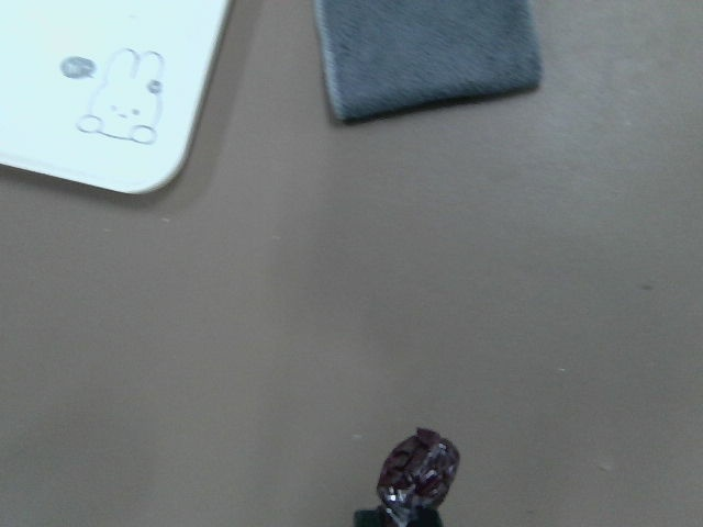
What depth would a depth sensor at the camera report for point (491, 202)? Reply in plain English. Around 11.3 inches.
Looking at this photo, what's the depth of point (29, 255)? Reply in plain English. Approximately 13.3 inches.
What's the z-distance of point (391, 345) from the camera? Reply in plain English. Estimated at 11.2 inches.
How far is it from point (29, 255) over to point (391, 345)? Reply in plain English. Approximately 9.8 inches.
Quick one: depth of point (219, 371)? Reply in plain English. About 11.8 inches from the camera.
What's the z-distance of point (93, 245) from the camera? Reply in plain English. Around 13.0 inches.
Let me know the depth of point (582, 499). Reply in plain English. The depth is 10.0 inches.
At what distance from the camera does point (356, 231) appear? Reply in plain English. Close to 11.7 inches.
